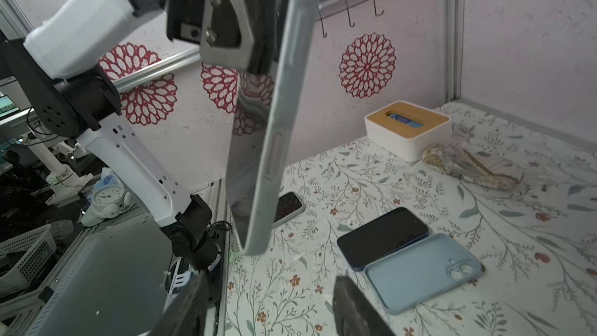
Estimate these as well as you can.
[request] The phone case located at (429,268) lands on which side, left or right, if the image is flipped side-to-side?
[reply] left
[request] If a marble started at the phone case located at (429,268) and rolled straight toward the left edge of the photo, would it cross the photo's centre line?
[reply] yes
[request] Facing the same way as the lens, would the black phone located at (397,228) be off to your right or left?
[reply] right
